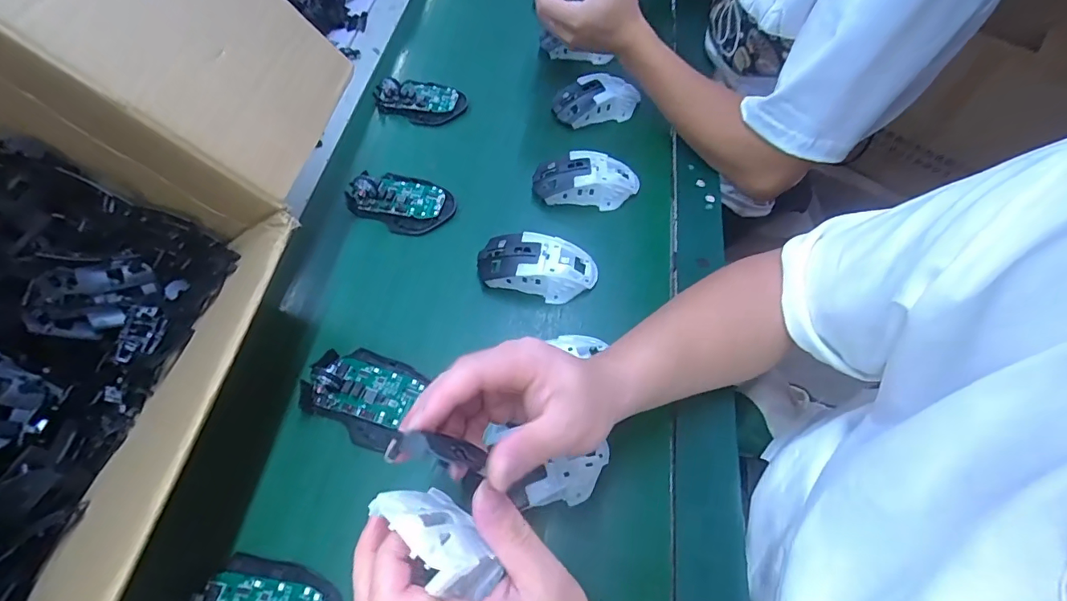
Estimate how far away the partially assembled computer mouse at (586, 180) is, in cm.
54.2
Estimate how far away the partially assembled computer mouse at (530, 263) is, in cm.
48.4
